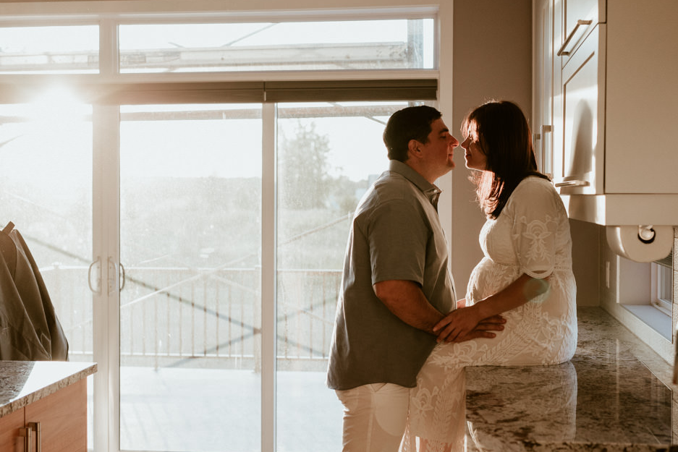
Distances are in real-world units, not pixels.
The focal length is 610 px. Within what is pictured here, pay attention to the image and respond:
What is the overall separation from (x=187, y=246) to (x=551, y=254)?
6.88 feet

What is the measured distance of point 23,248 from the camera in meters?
2.52

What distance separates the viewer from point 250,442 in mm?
3154

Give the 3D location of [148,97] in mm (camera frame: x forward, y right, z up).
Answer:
(3095, -962, 651)

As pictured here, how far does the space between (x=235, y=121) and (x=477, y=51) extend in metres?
1.25

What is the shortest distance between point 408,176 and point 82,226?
2076mm

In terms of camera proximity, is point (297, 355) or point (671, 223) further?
point (297, 355)

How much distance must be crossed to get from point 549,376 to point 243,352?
1.91 meters

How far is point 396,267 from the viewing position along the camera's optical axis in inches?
68.4

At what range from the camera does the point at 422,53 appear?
3019mm

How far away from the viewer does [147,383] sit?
10.6 feet

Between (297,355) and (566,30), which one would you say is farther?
(297,355)

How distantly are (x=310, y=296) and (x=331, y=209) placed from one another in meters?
0.46

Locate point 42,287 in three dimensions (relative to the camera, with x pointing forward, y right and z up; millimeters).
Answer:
(2537, -1224, -254)

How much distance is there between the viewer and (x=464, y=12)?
2908mm

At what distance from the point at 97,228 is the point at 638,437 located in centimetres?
278

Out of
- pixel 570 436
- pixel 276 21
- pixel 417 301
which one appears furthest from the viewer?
pixel 276 21

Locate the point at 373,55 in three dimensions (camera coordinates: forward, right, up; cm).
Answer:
(304, 17, 85)

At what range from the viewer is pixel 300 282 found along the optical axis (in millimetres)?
3151

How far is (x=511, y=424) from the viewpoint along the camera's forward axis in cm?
126

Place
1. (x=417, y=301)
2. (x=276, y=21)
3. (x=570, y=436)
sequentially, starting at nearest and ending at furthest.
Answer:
(x=570, y=436) → (x=417, y=301) → (x=276, y=21)

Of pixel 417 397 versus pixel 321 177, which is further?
pixel 321 177

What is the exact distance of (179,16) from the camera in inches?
122
